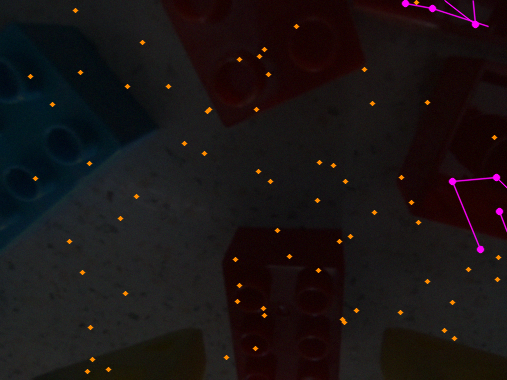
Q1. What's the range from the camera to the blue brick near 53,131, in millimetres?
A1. Roughly 74 mm.

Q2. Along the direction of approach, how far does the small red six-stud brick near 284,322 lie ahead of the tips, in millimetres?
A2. About 5 mm along the axis.

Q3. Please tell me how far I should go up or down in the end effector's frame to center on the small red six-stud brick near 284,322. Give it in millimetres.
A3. I'd say 3 mm up.

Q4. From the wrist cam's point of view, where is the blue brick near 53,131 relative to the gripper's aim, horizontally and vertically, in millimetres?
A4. Shift 51 mm left and 55 mm up.

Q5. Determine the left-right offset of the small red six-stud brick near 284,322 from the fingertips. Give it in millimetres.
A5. 2 mm left, more or less.

